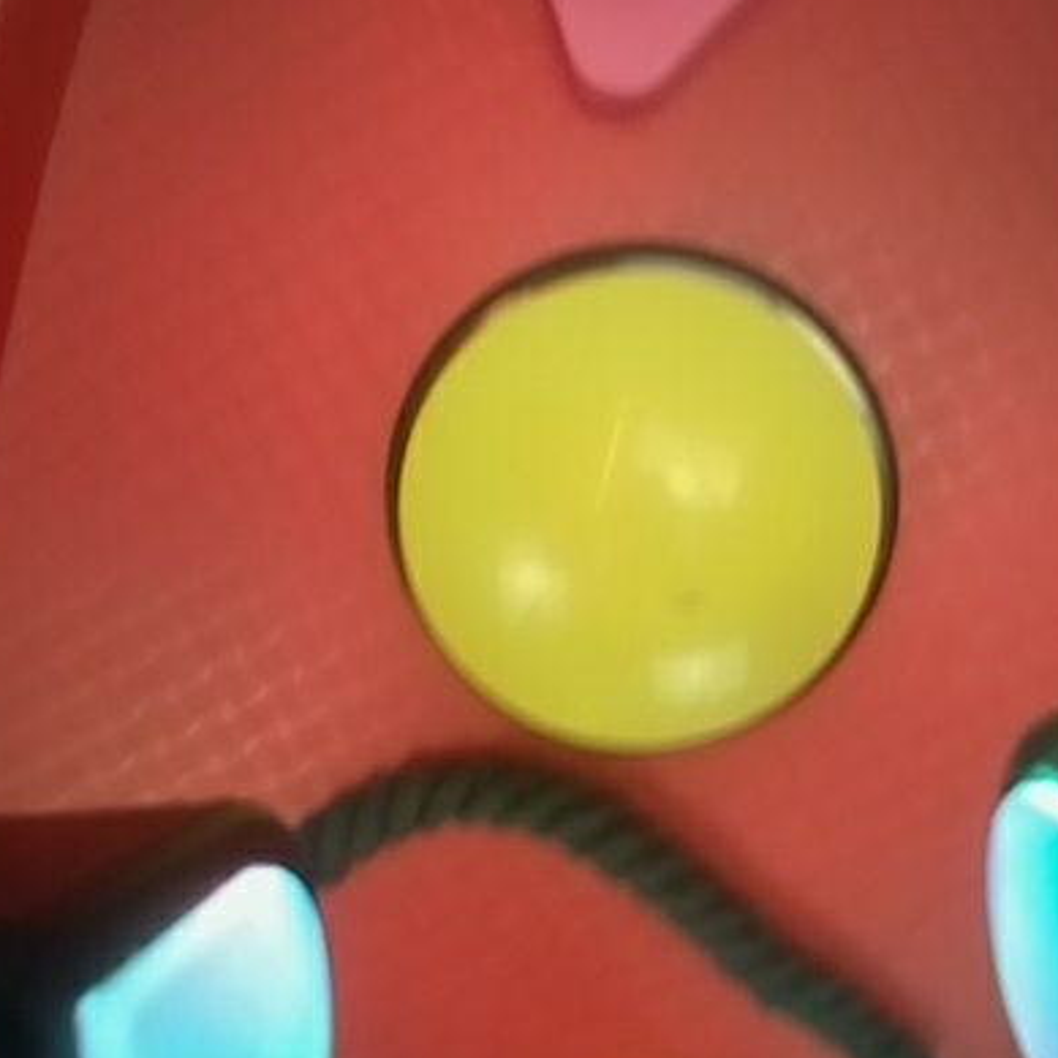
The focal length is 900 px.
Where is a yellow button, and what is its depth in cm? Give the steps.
Pixel: (640, 499)
Endpoints: (393, 500), (893, 500)
Apparent size = 893 - 393 = 500 px
Physical size ≈ 7.2 cm
Depth = focal length * physical size / apparent size = 900 * 7.2 / 500 = 13.0 cm
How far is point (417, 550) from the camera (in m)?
0.130
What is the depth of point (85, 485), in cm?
15.9
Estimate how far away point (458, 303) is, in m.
0.155
